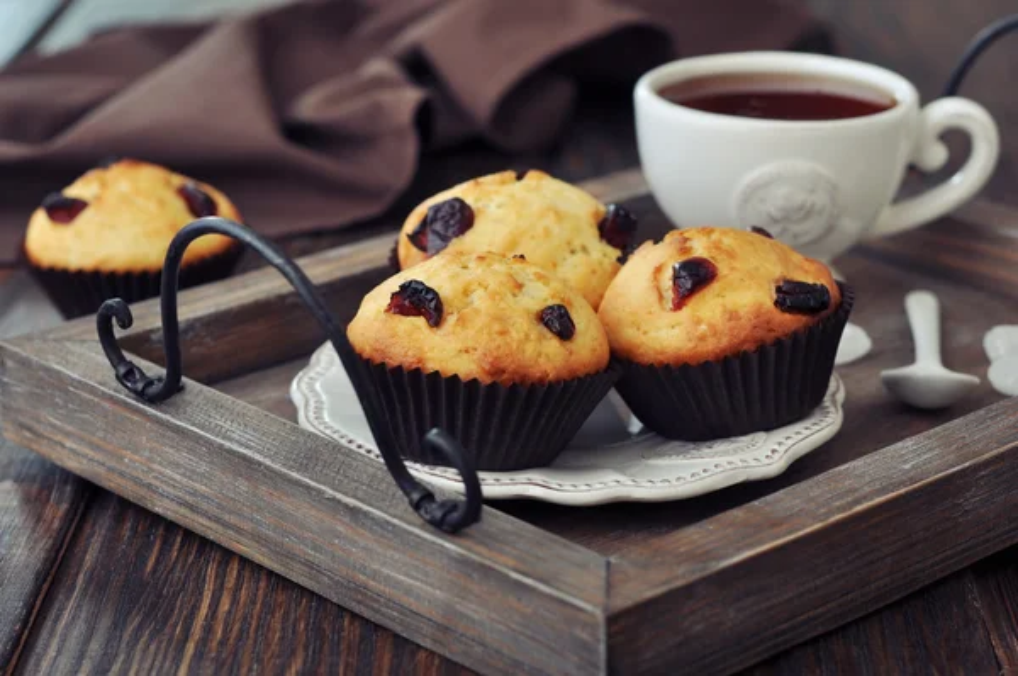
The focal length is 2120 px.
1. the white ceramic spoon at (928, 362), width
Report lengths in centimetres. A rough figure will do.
3 cm
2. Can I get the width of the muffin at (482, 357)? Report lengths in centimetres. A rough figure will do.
7 cm
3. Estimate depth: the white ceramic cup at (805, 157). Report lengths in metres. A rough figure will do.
0.68 m
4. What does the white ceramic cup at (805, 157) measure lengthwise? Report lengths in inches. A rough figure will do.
5 in
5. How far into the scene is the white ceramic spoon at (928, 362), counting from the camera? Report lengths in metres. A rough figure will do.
0.65 m
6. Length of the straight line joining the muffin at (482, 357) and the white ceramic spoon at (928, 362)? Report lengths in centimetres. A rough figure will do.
16 cm
